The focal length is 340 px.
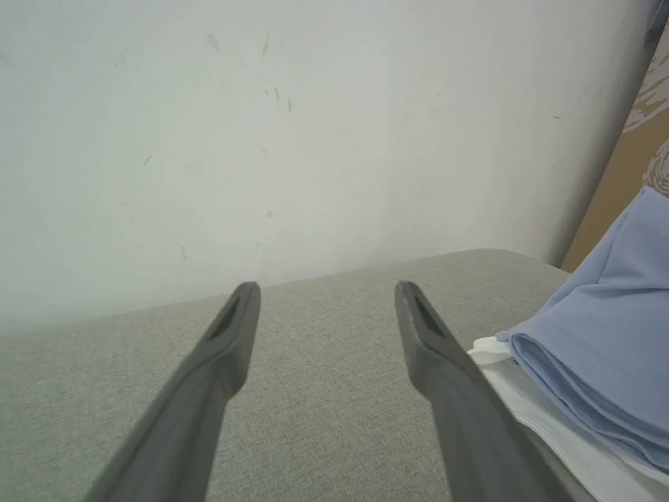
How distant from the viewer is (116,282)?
450 millimetres

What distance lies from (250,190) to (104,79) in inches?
8.06

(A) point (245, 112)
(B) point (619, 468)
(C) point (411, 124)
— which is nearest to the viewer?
(B) point (619, 468)

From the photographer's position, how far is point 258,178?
0.481 meters

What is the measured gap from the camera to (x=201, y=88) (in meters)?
0.396

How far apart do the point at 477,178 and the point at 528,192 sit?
0.205 m

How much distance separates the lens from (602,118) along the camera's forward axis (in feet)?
2.746

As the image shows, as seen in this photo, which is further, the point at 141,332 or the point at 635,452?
the point at 141,332

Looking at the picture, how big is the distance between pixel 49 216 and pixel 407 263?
1.418ft

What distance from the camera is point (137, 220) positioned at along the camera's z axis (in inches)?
16.90

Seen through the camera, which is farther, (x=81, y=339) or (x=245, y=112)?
(x=245, y=112)

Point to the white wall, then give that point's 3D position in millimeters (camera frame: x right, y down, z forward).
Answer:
(174, 140), at (-192, -132, 408)

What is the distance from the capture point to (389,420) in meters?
0.231

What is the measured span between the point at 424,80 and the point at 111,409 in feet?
1.882

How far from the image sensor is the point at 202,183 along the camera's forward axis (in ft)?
1.467

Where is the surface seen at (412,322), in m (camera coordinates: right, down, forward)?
(0.019, 0.018, 0.086)

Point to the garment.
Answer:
(648, 335)

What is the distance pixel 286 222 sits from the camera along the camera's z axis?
53.3 cm

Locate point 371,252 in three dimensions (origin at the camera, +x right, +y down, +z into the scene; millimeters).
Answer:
(69, 4, 649)
